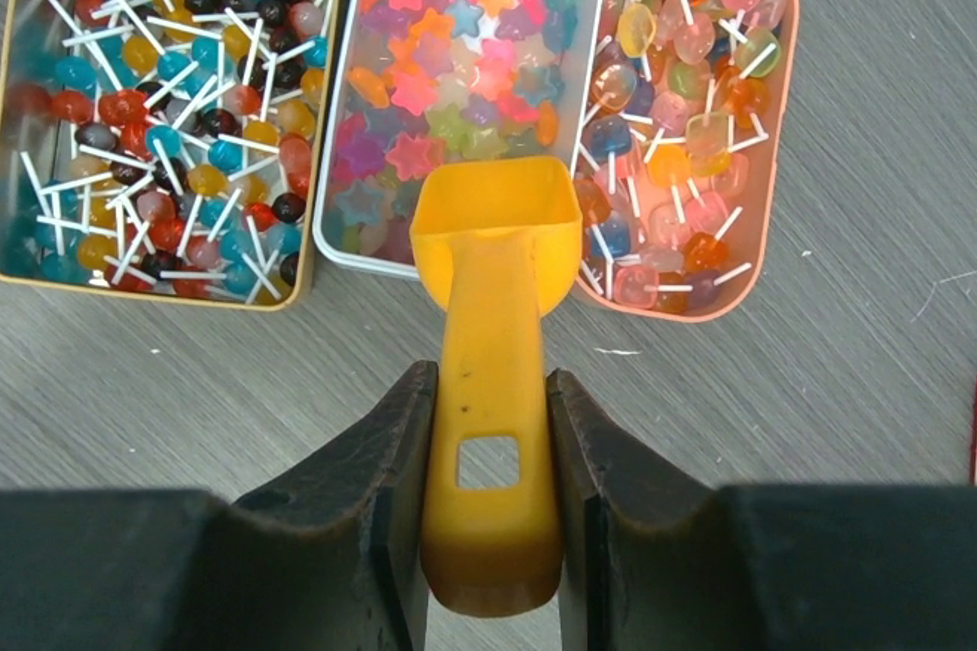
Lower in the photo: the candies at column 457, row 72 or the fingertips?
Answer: The fingertips.
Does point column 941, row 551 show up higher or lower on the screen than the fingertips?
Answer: Lower.
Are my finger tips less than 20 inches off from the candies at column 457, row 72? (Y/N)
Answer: Y.
